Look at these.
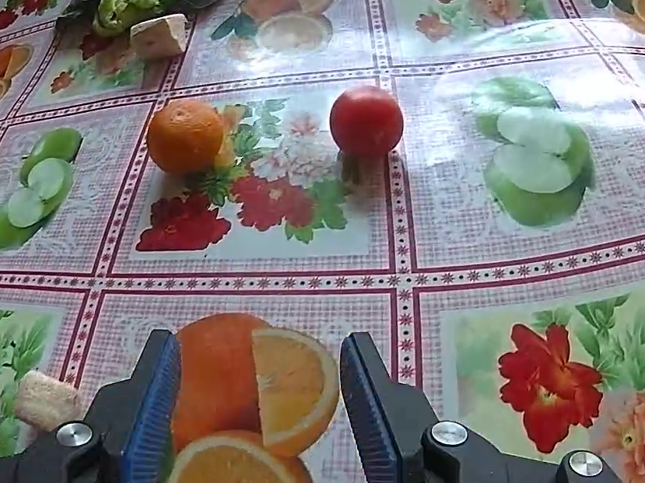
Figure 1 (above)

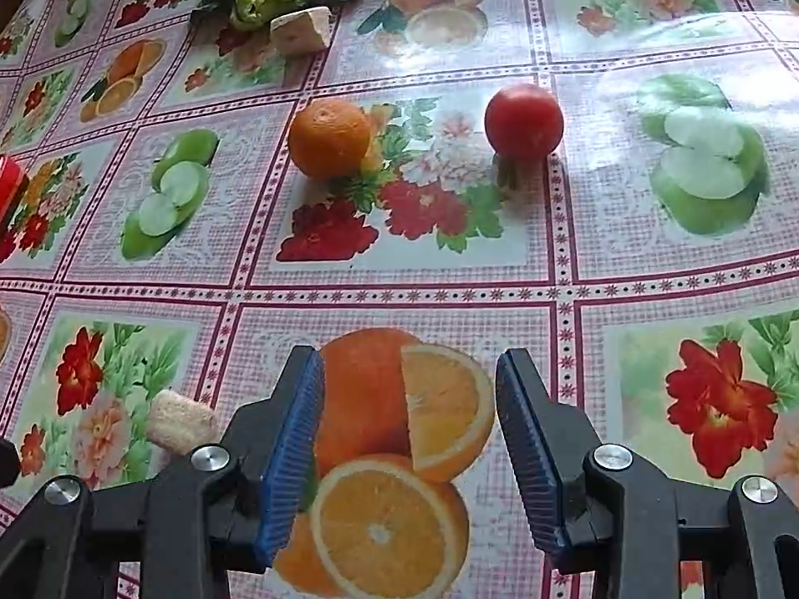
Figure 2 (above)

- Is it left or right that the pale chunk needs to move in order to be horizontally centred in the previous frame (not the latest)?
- Right
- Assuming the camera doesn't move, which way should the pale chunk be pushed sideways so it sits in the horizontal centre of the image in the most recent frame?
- Right
